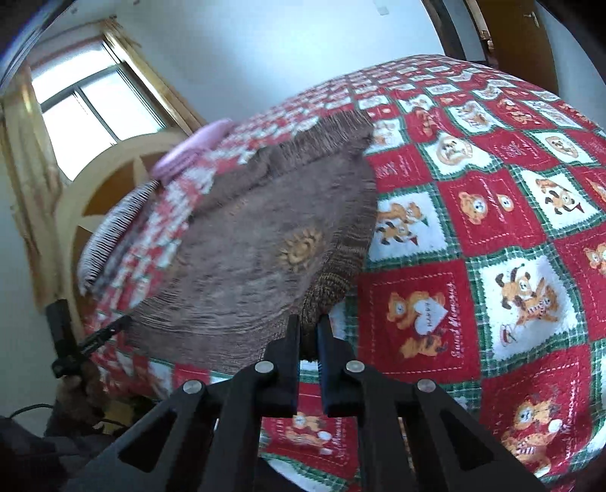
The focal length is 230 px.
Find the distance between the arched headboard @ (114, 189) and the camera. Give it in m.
I'd say 0.998 m.
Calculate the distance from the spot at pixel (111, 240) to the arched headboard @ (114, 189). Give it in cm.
Approximately 60.6 cm.
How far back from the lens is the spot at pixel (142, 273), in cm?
43.3 cm, roughly.
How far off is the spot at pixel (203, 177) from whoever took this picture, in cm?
67.4 cm or so.
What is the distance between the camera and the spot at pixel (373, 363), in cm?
14.9 cm or so.
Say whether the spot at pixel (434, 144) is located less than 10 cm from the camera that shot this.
no
